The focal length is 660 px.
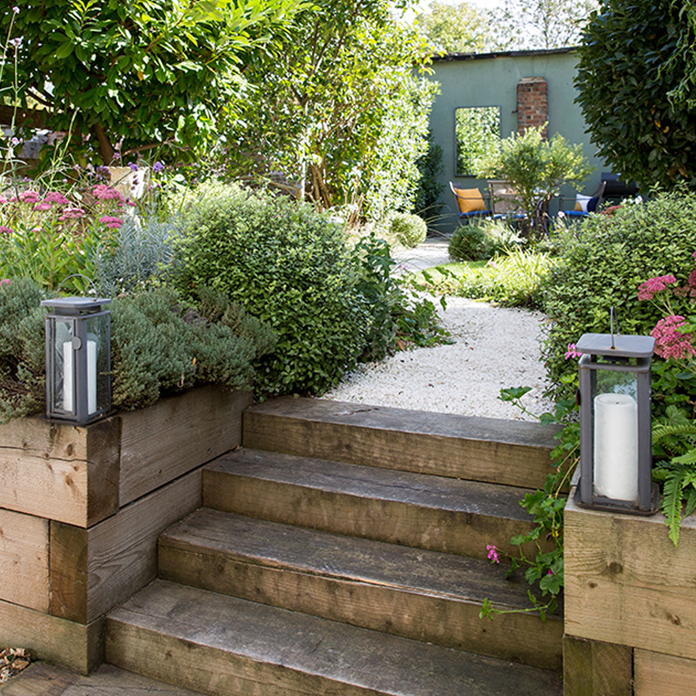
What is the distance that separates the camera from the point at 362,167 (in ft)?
23.0

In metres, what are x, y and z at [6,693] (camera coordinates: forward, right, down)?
(1.77, -0.92, 0.93)

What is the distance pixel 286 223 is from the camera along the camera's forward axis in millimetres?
2821

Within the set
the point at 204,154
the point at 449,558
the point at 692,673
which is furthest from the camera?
the point at 204,154

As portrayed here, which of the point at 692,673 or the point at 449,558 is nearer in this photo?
the point at 692,673

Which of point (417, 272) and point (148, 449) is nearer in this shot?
point (148, 449)

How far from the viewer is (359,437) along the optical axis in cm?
230

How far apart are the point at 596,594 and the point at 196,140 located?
3387 millimetres

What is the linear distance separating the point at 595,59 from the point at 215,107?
7.14 feet

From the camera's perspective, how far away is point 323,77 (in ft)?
20.5

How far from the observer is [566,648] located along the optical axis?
1.40 metres

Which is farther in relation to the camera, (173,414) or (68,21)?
(68,21)

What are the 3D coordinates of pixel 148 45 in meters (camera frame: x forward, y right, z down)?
(3.45, -1.05, -1.59)

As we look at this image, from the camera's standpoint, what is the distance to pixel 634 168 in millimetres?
3427

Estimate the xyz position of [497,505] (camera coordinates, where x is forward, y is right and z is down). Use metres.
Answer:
(1.96, 0.44, 0.47)

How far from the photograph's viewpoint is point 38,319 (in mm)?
1927

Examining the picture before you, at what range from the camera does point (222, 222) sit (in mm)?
2789

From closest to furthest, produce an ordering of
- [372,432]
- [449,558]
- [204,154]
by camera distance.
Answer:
[449,558]
[372,432]
[204,154]

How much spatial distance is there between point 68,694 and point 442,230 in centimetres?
1215

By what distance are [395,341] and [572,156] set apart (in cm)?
610

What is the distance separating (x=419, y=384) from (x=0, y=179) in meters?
2.28

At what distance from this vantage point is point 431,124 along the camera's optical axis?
13.5 meters

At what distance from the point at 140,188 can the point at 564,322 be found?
111 inches
